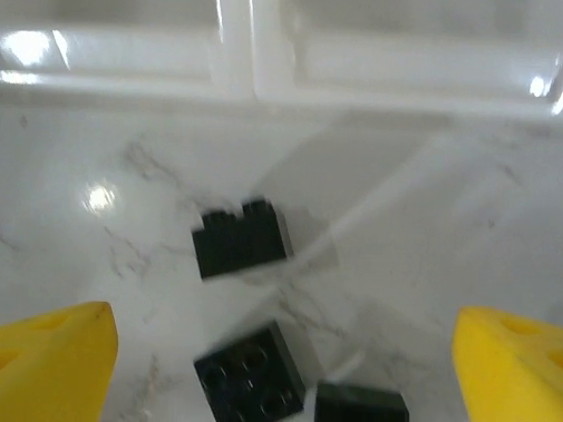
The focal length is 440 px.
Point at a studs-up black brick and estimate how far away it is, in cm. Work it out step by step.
Position in the image: (340, 402)
Opposite edges: (317, 402), (404, 402)
Span in pixels = 404 - 317 = 87 px
Real span: about 3.1 cm
Distance = focal length * real span / span in pixels = 440 * 3.1 / 87 = 15.7 cm
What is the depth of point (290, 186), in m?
0.189
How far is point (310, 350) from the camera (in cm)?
17.6
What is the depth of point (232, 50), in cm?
15.4
